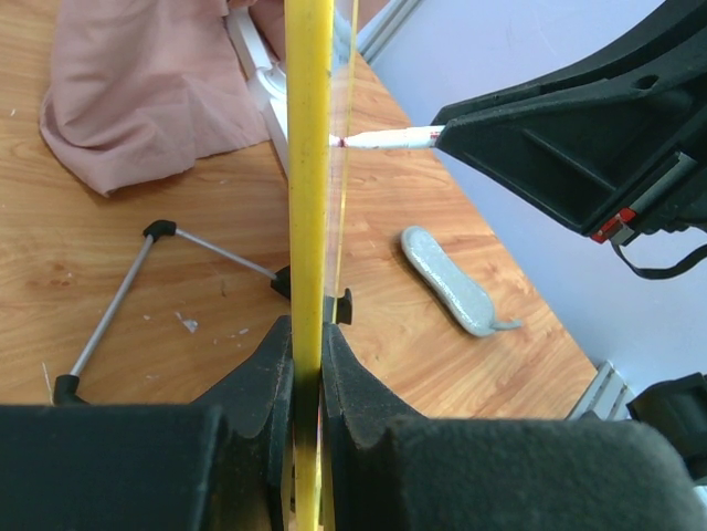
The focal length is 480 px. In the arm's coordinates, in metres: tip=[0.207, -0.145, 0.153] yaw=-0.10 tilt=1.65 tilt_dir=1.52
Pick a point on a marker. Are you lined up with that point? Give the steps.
Marker: at (415, 137)
Where the gripper would land if it went straight down: (136, 483)
Gap right in the image ≈ 0.034 m
Gap up in the image ≈ 0.102 m
Image right, in the arm's axes = (cos(yaw), sin(yaw)) = (cos(-0.10), sin(-0.10)) = (0.995, -0.100)
Image up, in the arm's axes = (-sin(yaw), cos(yaw)) = (0.100, 0.995)
Move = gap right × image right + gap up × image up = 0.034 × (0.995, -0.100) + 0.102 × (0.100, 0.995) = (0.044, 0.098) m
Target = tip + move = (0.207, -0.145) + (0.044, 0.098) = (0.251, -0.047) m
Length of the move = √(0.044² + 0.098²) = 0.107 m
Lined up (within 0.02 m)? 0.107 ≥ 0.02, so no
